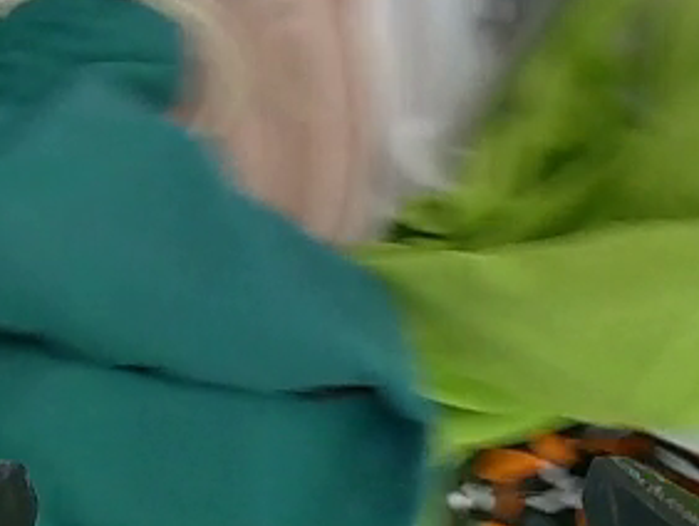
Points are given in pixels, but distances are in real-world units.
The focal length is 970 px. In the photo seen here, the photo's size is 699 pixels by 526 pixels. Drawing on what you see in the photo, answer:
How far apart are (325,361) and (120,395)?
6.8 cm

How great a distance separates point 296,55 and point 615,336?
242mm

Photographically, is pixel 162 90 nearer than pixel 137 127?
No

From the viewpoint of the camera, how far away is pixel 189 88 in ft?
1.702

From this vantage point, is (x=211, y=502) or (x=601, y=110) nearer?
(x=211, y=502)

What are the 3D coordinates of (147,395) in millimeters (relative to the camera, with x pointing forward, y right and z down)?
(304, -65, 42)

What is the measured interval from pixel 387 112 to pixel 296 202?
0.525 ft

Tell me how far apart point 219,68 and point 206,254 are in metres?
0.243

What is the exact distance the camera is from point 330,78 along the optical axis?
1.469 feet

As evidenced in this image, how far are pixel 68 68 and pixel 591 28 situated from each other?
0.816 feet

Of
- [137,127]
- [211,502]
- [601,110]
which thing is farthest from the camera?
[601,110]

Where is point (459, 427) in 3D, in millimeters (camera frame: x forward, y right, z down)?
(391, 44, 67)

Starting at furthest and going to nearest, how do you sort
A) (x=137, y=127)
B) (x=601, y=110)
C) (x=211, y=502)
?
(x=601, y=110), (x=137, y=127), (x=211, y=502)

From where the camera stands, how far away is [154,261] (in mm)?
311

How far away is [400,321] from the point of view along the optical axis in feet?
1.062

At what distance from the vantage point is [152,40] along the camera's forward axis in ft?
1.641

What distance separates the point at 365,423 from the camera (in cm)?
31.0

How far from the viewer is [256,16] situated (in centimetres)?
51.9

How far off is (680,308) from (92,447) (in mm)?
186

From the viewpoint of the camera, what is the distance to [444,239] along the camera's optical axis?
47.6 centimetres

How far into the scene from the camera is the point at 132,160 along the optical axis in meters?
0.343

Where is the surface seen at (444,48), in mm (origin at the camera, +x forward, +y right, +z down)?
(614, 58, -132)
